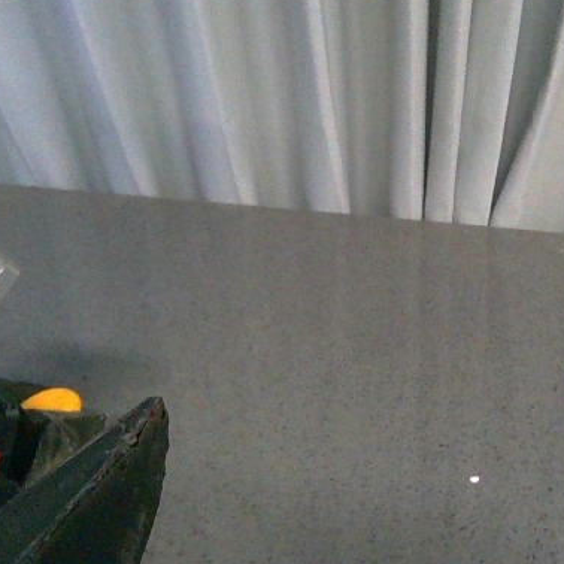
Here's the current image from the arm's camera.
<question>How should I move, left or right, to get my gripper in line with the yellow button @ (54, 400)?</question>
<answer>left</answer>
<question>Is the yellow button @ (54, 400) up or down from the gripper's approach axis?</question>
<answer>down</answer>
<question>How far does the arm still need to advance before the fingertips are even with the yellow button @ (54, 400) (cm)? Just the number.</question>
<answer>17</answer>
